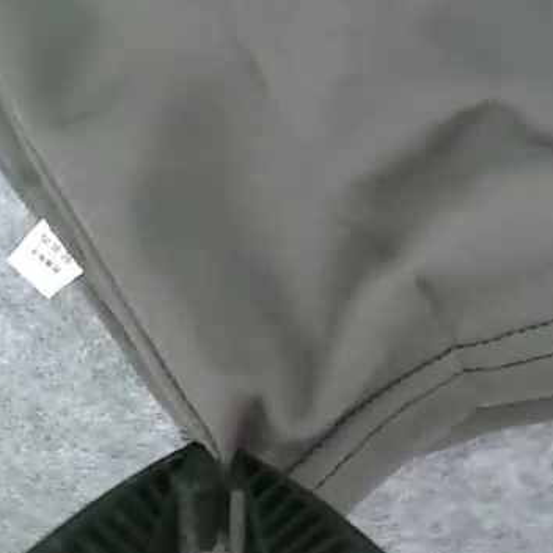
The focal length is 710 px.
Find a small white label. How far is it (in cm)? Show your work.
Location: (43, 256)
Edges: (23, 239), (68, 283)
Size in pixels = sqrt((68 - 23)^2 + (283 - 239)^2) = 63 px
Actual size: about 1.5 cm
Depth = focal length * actual size / size in pixels = 710 * 1.5 / 63 = 16.9 cm
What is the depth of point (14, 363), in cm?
19.8
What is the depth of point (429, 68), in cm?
14.1
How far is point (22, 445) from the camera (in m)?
0.211
